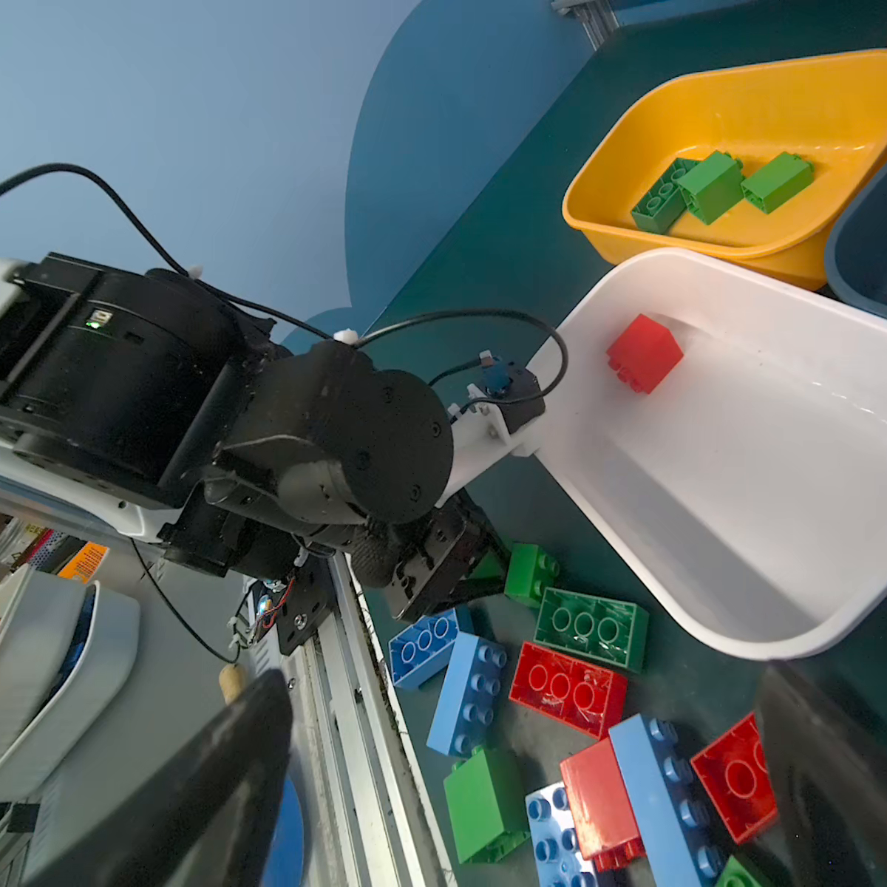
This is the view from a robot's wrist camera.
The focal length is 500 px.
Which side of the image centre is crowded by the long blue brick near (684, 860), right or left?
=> right
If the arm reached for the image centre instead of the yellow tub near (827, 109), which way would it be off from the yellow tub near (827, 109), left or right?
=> left
